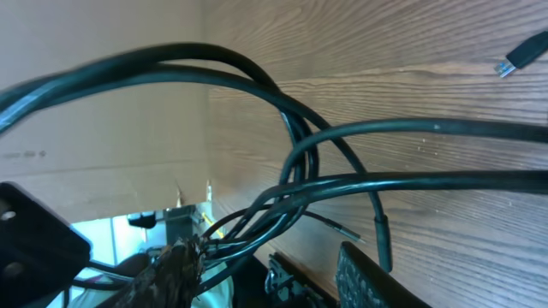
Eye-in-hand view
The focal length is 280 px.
(1) I'd like to know how much farther pixel (x=21, y=167) is than pixel (x=466, y=101) from where the camera is.
Solution: Around 394 millimetres
(2) Give the depth of pixel (x=279, y=62) relative to the camera.
Solution: Around 540 millimetres
(3) Can you tell how far pixel (x=389, y=112) is from the camera?
Solution: Around 350 millimetres
(4) which is deeper pixel (x=79, y=118) or pixel (x=469, y=20)
Solution: Pixel (x=79, y=118)
(5) Work out how far pixel (x=352, y=115) is from the camera's viewpoint.
Solution: Around 400 millimetres
